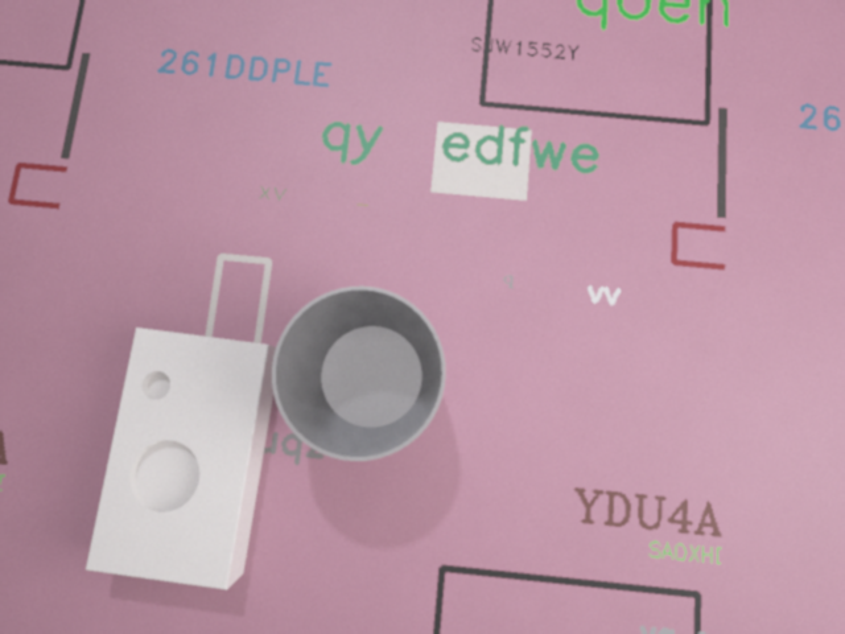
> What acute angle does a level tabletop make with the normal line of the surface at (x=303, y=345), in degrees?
Around 8°.
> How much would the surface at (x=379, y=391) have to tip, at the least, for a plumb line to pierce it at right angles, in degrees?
Around 0°.
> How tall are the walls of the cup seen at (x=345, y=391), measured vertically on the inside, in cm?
Around 5.6 cm.
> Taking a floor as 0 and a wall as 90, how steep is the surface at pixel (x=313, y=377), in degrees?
Around 71°.
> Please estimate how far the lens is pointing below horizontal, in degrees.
Around 82°.
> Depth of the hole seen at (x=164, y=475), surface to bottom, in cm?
Around 0.5 cm.
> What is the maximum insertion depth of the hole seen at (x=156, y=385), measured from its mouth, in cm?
Around 0.6 cm.
